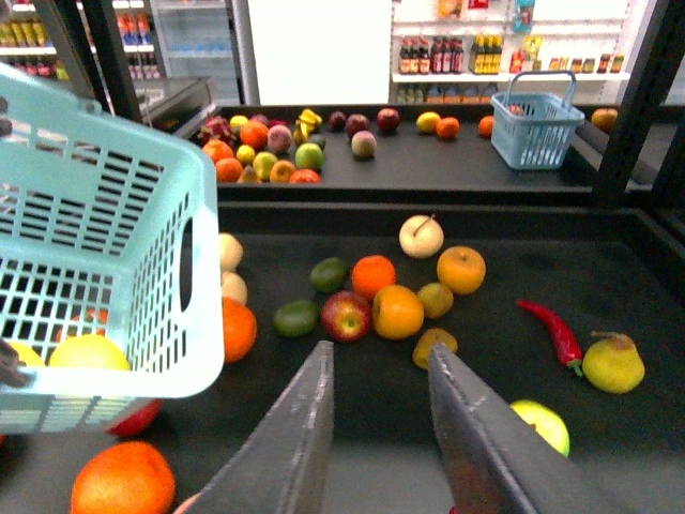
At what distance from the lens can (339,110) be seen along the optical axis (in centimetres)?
164.2

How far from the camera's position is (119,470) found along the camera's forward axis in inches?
17.07

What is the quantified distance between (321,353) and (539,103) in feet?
4.939

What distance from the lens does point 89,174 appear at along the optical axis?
0.460 m

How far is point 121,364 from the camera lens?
417mm

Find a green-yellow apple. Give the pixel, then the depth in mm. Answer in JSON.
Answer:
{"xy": [546, 423], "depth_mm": 487}

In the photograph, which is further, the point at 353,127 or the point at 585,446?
the point at 353,127

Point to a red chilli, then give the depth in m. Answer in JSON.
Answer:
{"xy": [552, 330], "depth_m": 0.674}

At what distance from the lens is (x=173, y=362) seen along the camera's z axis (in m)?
0.385

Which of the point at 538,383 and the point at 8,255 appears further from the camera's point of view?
the point at 538,383

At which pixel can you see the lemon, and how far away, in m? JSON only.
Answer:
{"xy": [86, 350], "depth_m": 0.401}

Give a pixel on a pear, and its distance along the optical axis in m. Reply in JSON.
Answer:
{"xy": [611, 362], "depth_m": 0.564}

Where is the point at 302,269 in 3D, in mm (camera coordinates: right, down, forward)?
(-82, 14, 871)

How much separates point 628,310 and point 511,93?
0.871 metres

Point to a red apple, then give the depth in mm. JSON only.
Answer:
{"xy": [345, 316], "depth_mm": 664}

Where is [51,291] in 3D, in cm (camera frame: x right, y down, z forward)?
(-35.5, 3.6, 51.5)

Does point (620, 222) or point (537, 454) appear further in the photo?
point (620, 222)

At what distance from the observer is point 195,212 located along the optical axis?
1.389 ft

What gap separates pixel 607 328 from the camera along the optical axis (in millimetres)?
709

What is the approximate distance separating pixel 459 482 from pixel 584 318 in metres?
0.762

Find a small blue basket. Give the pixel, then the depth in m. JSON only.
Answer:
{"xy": [532, 129], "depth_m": 1.153}

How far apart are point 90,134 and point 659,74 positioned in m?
0.889

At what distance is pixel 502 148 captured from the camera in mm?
1286
